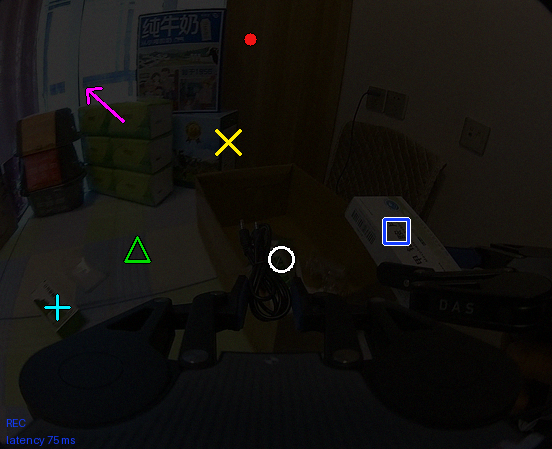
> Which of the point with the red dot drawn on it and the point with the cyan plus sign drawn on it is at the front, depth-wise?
The point with the cyan plus sign drawn on it
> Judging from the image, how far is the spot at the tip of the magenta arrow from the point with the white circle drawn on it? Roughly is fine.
167cm
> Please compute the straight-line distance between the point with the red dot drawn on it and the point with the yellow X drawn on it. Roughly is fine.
34cm
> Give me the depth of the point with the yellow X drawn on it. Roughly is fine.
64cm
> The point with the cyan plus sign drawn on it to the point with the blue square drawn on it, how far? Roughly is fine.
45cm
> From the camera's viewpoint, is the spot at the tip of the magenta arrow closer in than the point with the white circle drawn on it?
No
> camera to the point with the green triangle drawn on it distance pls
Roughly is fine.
45cm
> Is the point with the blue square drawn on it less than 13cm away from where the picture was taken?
No
